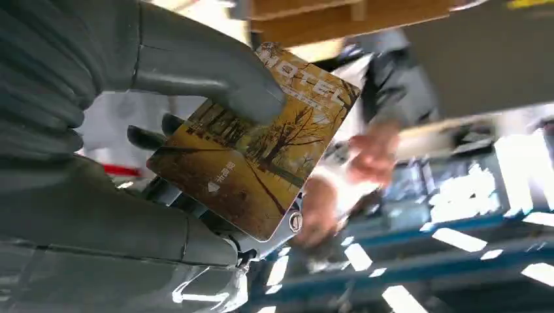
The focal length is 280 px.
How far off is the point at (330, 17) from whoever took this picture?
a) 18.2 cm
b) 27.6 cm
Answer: b) 27.6 cm
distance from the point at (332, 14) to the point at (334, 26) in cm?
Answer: 1.2 cm
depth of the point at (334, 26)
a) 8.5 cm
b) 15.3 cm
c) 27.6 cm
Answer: c) 27.6 cm
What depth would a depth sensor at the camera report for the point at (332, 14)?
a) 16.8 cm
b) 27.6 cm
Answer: b) 27.6 cm
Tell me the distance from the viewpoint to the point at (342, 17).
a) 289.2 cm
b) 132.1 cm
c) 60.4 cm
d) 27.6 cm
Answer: d) 27.6 cm
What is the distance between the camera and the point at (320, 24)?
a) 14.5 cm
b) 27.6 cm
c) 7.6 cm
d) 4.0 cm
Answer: b) 27.6 cm
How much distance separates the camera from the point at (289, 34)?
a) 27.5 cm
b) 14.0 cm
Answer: a) 27.5 cm
